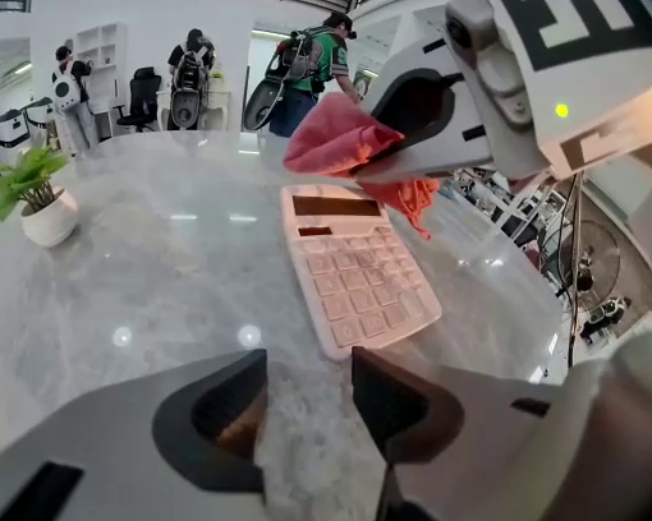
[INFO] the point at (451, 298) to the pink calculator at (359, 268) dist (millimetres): 127
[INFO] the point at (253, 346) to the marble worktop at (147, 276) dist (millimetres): 98
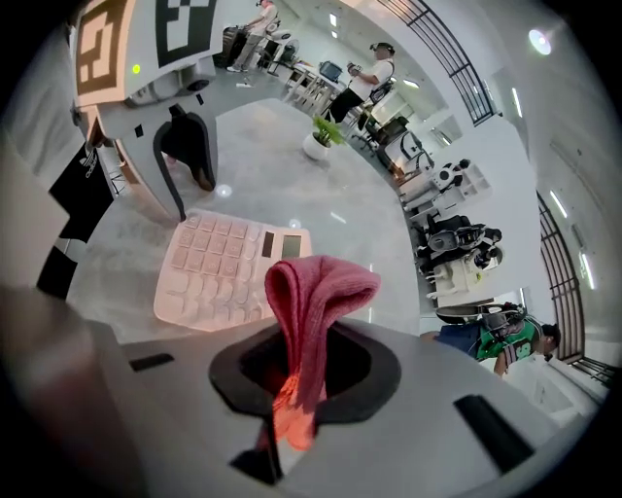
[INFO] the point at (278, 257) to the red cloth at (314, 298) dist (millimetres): 91
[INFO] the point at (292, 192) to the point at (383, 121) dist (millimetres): 5161
